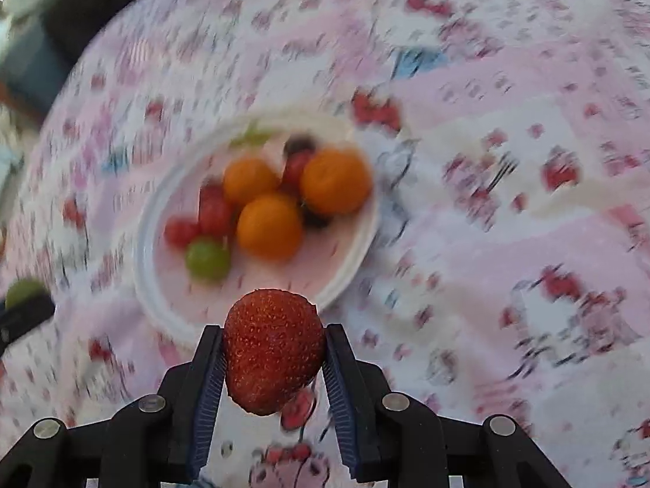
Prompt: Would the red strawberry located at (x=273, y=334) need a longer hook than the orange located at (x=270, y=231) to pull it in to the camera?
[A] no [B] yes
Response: [A]

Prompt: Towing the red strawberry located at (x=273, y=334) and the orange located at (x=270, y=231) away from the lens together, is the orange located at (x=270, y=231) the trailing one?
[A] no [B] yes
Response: [A]

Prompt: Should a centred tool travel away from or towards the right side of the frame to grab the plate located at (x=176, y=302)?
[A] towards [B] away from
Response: [B]

